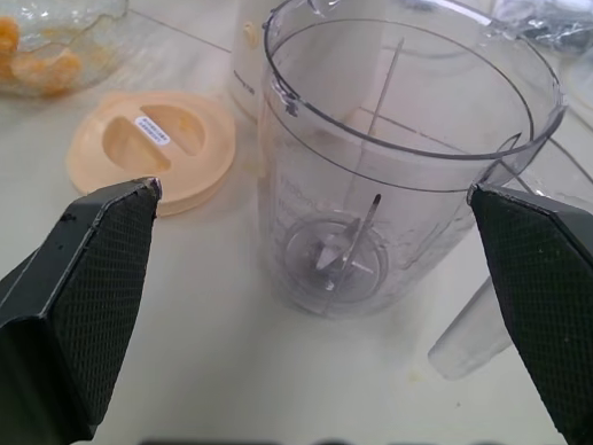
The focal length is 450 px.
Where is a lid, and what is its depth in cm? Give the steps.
Position in the image: (172, 137)
Edges: (79, 126), (228, 169)
Span in pixels = sqrt((228 - 79)**2 + (169 - 126)**2) = 155 px
Real span ~ 12.1 cm
Distance = focal length * real span / span in pixels = 450 * 12.1 / 155 = 35.1 cm
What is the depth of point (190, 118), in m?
0.376
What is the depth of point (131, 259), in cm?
8.3
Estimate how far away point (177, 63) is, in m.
0.457
